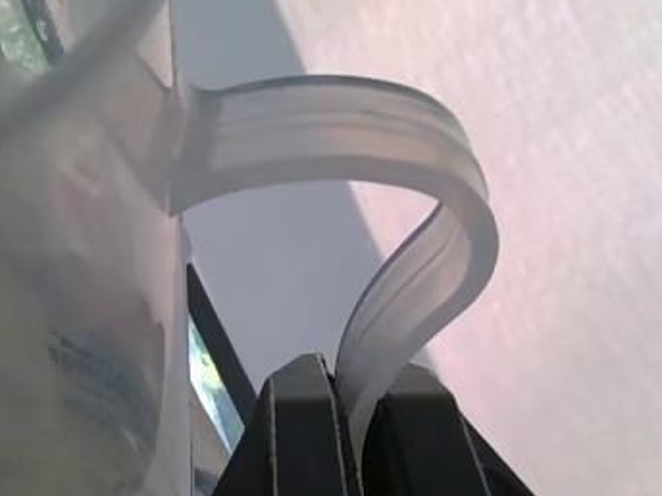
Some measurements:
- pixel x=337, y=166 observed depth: 7.1 cm
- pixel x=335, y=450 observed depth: 7.3 cm
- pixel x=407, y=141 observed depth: 7.2 cm
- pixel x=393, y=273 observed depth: 8.2 cm
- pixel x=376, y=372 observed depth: 8.0 cm
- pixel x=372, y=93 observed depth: 7.9 cm
